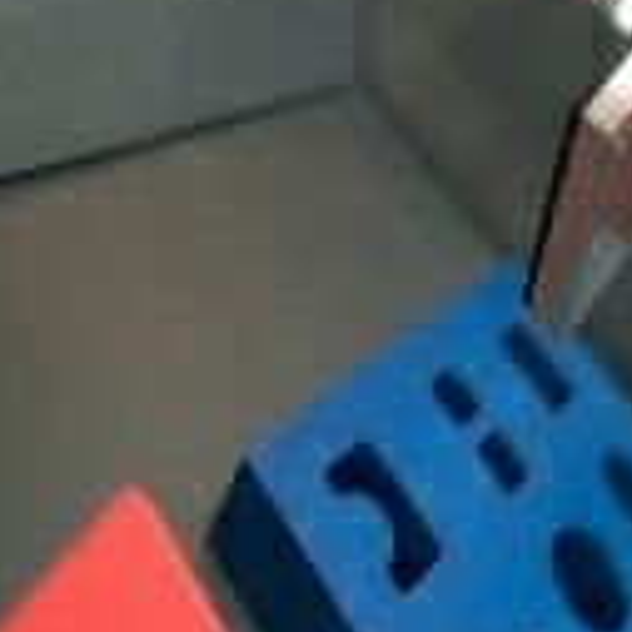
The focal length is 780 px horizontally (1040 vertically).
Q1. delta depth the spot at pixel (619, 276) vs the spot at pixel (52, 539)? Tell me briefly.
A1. The spot at pixel (619, 276) is farther by 19.3 cm.

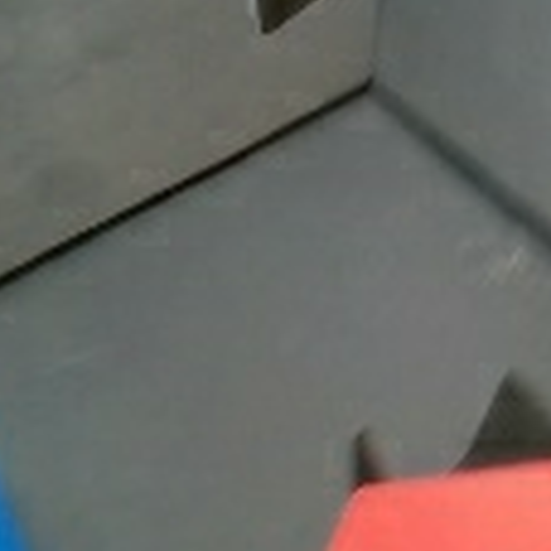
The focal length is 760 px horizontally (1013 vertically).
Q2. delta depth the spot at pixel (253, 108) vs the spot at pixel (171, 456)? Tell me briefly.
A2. The spot at pixel (253, 108) is farther by 15.4 cm.

